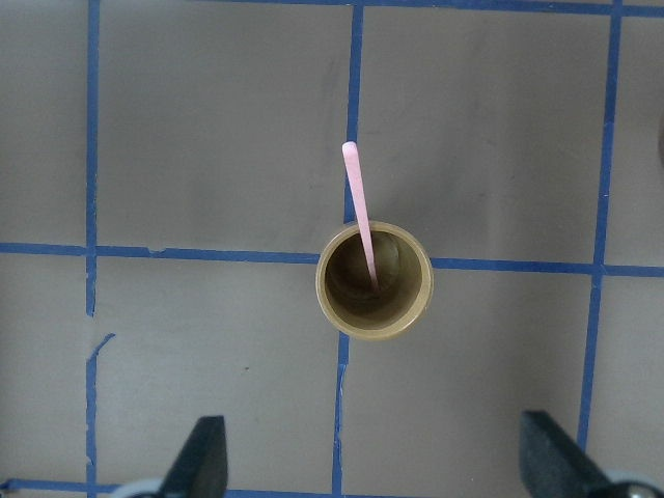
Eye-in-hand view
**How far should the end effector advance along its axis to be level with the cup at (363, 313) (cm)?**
Approx. 23.0 cm

